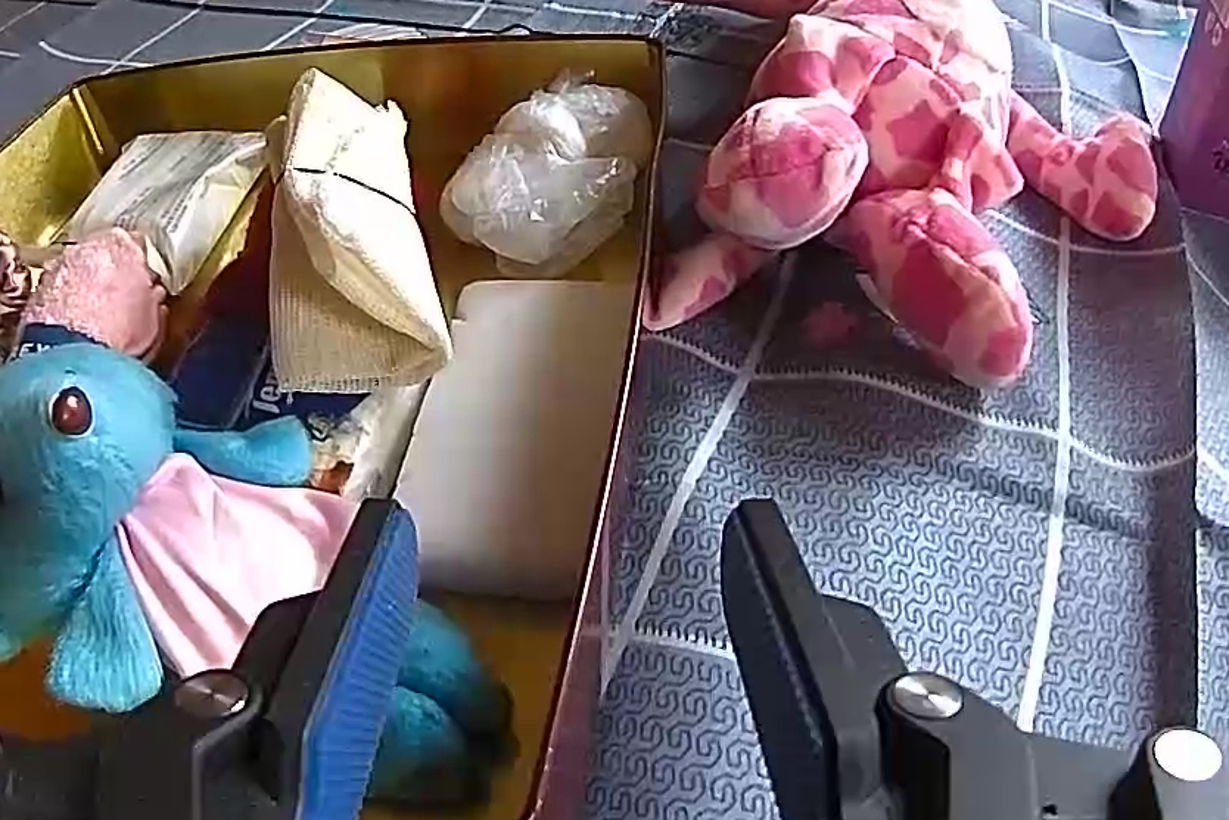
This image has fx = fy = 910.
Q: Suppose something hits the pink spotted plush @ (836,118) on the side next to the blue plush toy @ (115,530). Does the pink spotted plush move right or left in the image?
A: right
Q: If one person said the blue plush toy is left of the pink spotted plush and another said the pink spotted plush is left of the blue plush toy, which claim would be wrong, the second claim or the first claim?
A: the second claim
